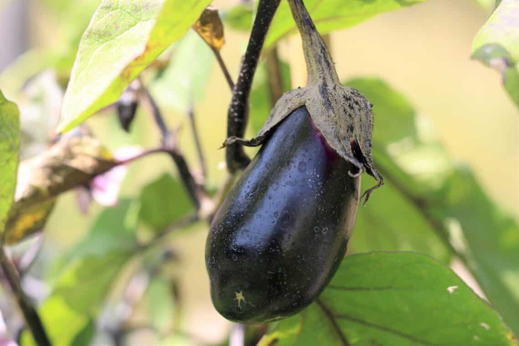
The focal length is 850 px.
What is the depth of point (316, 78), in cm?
45.2
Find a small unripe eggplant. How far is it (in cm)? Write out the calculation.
Position in the image: (282, 226)
Opposite edges: (241, 321), (321, 134)
Size in the image = √((321 - 241)² + (321 - 134)²) = 203 px
True size ≈ 10.3 cm
Depth = focal length · true size / size in the image = 850 · 10.3 / 203 = 43.1 cm
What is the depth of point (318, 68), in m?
0.452
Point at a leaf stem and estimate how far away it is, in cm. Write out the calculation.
Position in the image: (223, 67)
Opposite edges: (213, 47), (233, 88)
Size in the image = √((233 - 213)² + (88 - 47)²) = 46 px
True size ≈ 2.8 cm
Depth = focal length · true size / size in the image = 850 · 2.8 / 46 = 51.7 cm
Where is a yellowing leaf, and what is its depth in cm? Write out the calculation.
Position in the image: (53, 181)
Opposite edges: (4, 235), (96, 140)
Size in the image = √((96 - 4)² + (235 - 140)²) = 132 px
True size ≈ 9.0 cm
Depth = focal length · true size / size in the image = 850 · 9.0 / 132 = 58.0 cm
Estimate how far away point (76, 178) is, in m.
0.581
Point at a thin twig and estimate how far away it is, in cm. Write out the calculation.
Position in the image: (176, 153)
Opposite edges: (141, 86), (200, 205)
Size in the image = √((200 - 141)² + (205 - 86)²) = 133 px
True size ≈ 9.5 cm
Depth = focal length · true size / size in the image = 850 · 9.5 / 133 = 60.7 cm
